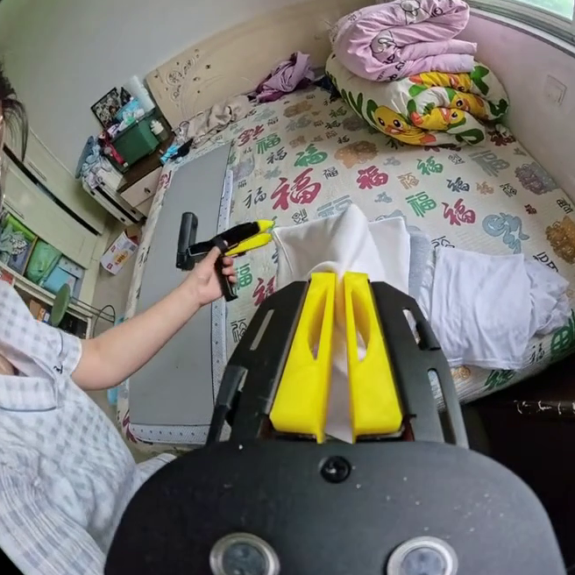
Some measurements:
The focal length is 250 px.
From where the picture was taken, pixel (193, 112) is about 213.4 cm away.
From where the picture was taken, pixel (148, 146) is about 217.1 cm away.
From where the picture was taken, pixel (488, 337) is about 59.3 cm away.
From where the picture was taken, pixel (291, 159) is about 135.8 cm away.
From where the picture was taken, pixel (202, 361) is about 99.8 cm away.
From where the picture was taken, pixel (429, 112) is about 85.1 cm away.
